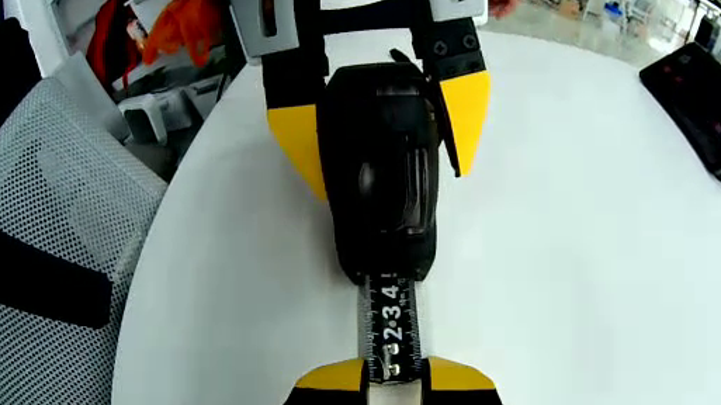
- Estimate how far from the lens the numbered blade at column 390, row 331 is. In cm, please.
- approx. 11.8 cm
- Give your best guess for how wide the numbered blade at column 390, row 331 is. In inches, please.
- approx. 0.9 in
